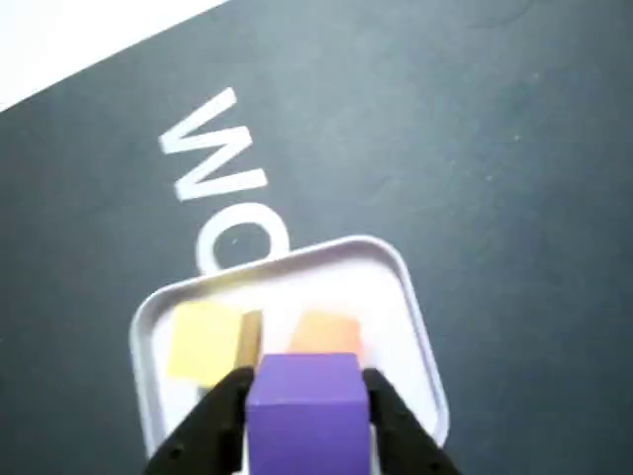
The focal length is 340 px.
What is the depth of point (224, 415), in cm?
8.8
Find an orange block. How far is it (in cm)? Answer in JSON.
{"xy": [326, 331], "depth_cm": 13.6}
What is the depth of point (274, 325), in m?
0.15
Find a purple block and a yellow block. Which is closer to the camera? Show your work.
Purple block: pixel (308, 411), depth ≈ 8.7 cm
Yellow block: pixel (203, 341), depth ≈ 12.8 cm
Comparison: 8.7 < 12.8
Closer: purple block
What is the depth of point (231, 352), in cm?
12.6
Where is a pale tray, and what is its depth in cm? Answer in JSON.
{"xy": [287, 259], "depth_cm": 14.7}
